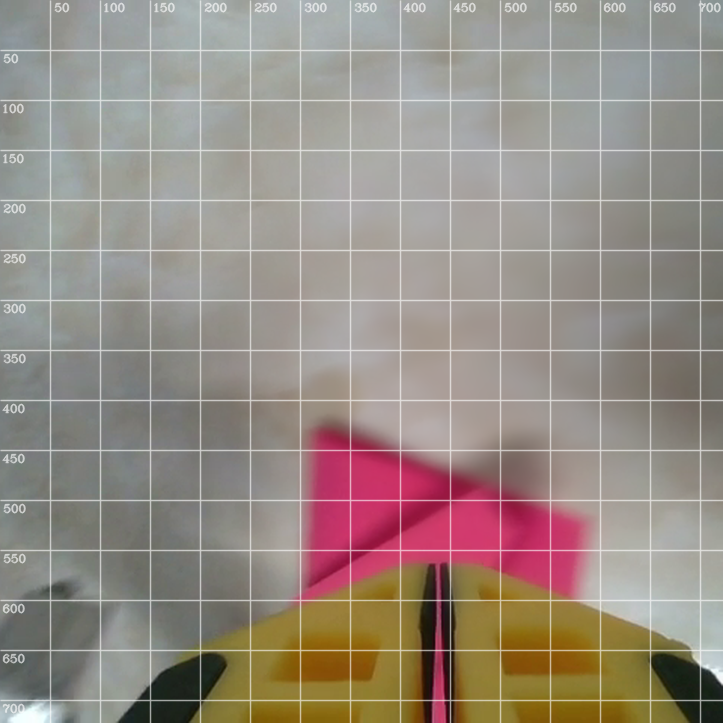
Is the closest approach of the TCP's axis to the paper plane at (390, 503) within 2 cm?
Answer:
No.
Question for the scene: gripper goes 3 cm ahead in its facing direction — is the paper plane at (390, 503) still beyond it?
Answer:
Yes.
